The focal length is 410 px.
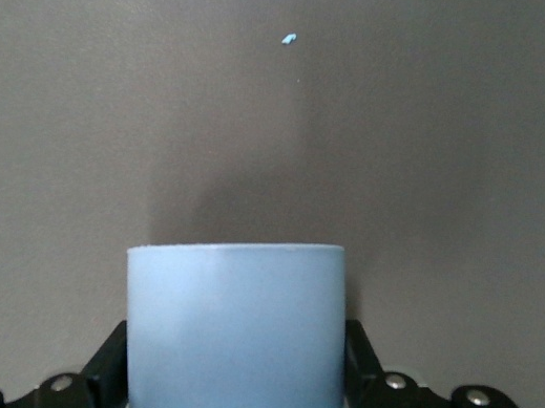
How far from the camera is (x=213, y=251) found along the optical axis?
112 mm

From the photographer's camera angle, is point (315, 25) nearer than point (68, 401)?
No

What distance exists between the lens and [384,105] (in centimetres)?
19.9

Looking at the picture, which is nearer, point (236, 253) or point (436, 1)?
point (236, 253)

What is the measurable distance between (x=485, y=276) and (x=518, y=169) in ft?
0.182

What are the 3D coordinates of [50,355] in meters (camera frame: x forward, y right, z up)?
(0.185, -0.103, -0.070)

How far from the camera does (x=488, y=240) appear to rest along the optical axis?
20.2 centimetres

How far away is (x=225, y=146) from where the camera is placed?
7.62 inches

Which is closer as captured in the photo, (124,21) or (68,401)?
(68,401)

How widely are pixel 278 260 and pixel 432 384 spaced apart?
133 mm

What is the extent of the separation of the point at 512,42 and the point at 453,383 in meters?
0.171

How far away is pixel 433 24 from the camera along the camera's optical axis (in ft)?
0.662

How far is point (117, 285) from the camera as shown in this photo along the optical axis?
188 millimetres

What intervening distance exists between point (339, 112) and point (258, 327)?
12.0cm

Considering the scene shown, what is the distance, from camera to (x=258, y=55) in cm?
19.5

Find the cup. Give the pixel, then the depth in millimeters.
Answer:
(235, 333), 115 millimeters

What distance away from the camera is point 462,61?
0.665 feet

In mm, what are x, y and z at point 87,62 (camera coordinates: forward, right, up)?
(190, -88, 68)
